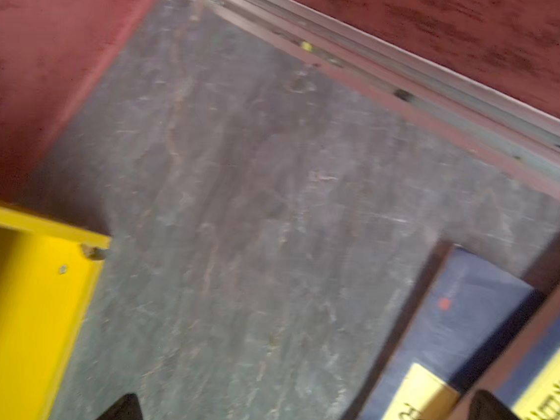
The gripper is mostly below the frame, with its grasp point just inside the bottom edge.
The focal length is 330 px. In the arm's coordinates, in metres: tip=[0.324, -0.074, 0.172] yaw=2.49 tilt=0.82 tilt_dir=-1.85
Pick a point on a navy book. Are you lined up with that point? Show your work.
Navy book: at (479, 303)
Spot straight below the gripper: (378, 362)
Error right in the image: about 0.069 m
Error up in the image: about 0.036 m
Image right, in the arm's axes = (cos(yaw), sin(yaw)) = (cos(2.49), sin(2.49)) = (-0.795, 0.606)
Image up, in the arm's axes = (-sin(yaw), cos(yaw)) = (-0.606, -0.795)
Move = error right * image right + error up * image up = 0.069 * (-0.795, 0.606) + 0.036 * (-0.606, -0.795) = (-0.077, 0.013) m
Target = tip + move = (0.324, -0.074) + (-0.077, 0.013) = (0.247, -0.061) m
Length of the move = sqrt((-0.077)^2 + 0.013^2) = 0.078 m
Lined up (within 0.02 m)? 0.078 >= 0.02, so no
